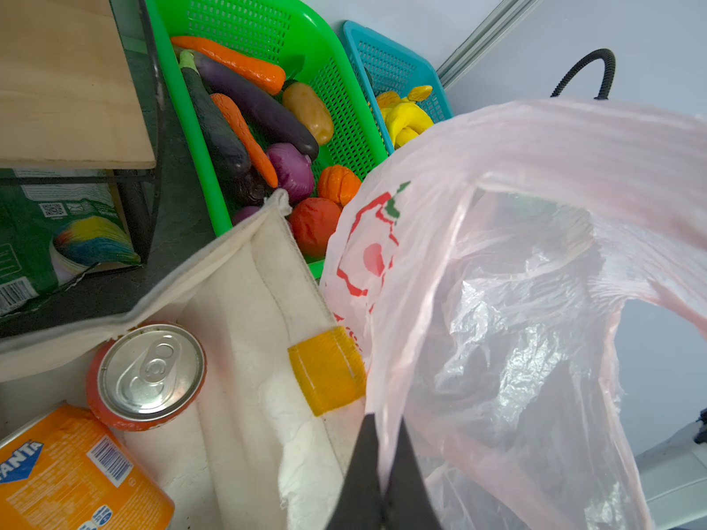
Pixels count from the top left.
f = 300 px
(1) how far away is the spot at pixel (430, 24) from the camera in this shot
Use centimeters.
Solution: 54.9 cm, roughly.
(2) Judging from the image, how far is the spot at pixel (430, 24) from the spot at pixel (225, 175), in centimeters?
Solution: I'd say 49.9 cm.
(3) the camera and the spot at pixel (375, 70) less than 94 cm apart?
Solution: Yes
